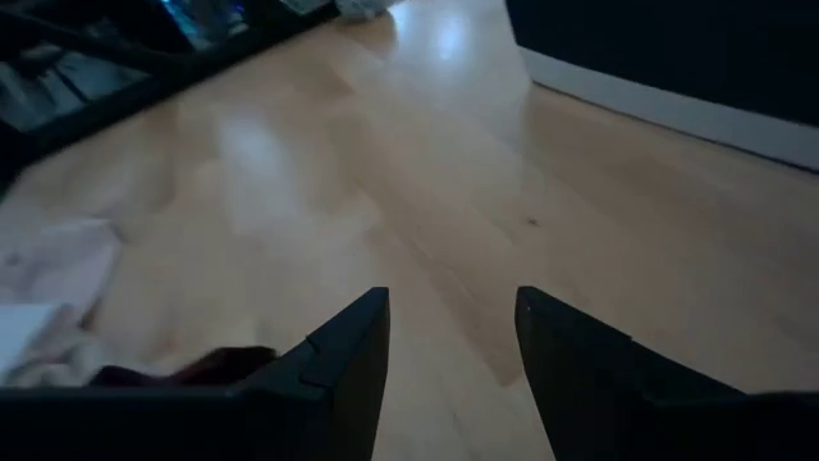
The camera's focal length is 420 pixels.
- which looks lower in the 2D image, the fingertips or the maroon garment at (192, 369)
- the maroon garment at (192, 369)
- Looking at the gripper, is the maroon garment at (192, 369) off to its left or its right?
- left
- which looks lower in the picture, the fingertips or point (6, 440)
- point (6, 440)
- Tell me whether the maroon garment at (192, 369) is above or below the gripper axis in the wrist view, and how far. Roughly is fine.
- down 6 centimeters
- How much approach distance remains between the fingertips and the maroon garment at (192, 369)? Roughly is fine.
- about 5 centimeters
